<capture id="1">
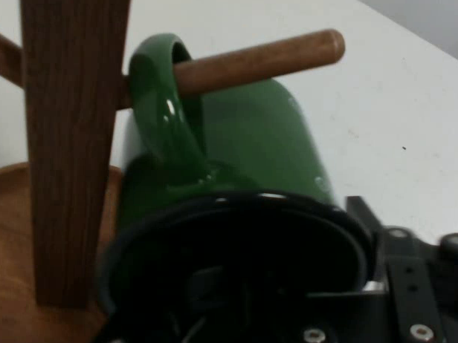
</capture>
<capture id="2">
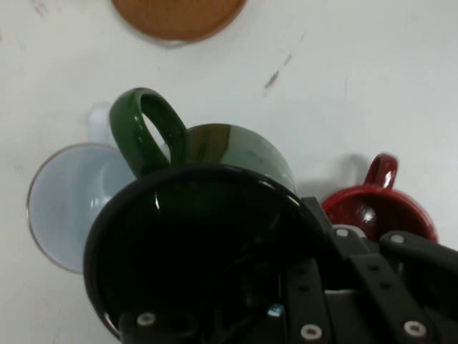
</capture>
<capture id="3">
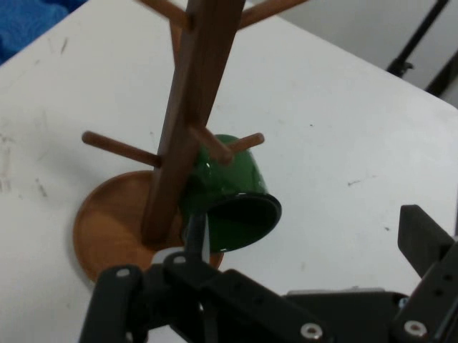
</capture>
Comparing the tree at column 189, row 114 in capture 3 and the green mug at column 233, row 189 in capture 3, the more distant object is the green mug.
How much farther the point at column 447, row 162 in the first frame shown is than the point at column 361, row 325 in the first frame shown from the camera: 0.284 m.
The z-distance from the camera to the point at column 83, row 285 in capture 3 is 0.403 m.
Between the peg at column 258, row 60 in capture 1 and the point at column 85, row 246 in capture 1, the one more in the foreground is the peg at column 258, row 60 in capture 1.
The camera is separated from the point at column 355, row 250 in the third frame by 0.516 m.
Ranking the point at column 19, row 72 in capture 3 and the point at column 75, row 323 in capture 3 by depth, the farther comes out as the point at column 19, row 72 in capture 3.
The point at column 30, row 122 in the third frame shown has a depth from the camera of 0.486 m.
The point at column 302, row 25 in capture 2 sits 0.431 m from the camera.
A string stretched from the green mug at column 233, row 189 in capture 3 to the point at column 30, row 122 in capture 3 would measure 0.278 m.
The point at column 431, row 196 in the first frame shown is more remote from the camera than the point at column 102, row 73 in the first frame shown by 0.247 m.
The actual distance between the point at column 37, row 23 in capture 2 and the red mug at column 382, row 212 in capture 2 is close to 0.389 m.
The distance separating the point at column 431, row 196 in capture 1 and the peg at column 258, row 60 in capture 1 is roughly 0.285 m.
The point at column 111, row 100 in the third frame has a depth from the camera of 0.536 m.
